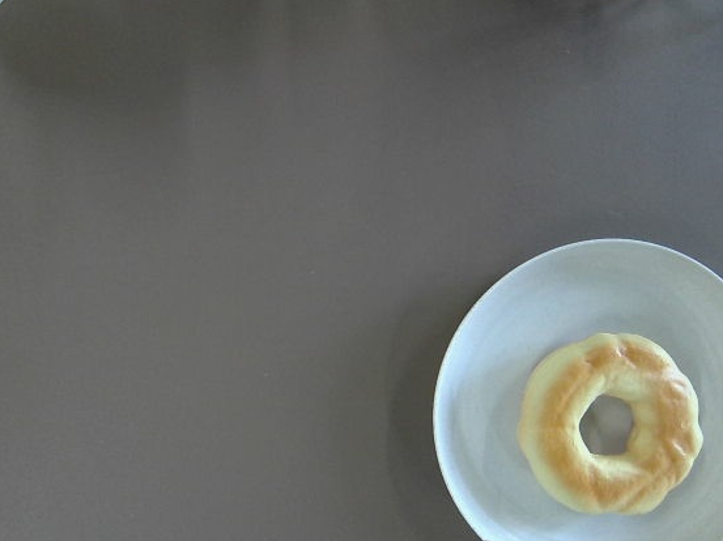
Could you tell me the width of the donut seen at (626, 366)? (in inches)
Probably around 4.0 inches.
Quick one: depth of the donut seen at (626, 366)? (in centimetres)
33.6 centimetres or so.
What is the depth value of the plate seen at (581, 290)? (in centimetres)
Looks like 36.0 centimetres.
